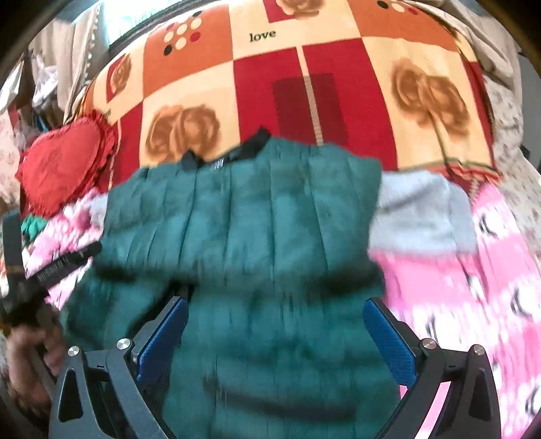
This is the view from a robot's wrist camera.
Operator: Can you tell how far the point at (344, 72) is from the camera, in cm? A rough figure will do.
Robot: Around 27 centimetres.
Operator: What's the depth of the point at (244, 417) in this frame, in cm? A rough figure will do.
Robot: Approximately 12 centimetres.
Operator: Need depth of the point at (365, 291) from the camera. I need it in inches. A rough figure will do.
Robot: Estimated at 8 inches.
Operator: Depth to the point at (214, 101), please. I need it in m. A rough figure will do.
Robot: Depth: 0.34 metres.
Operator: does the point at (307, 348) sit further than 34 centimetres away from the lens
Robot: no
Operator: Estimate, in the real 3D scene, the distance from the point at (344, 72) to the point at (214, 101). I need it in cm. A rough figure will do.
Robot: 25 centimetres or so.
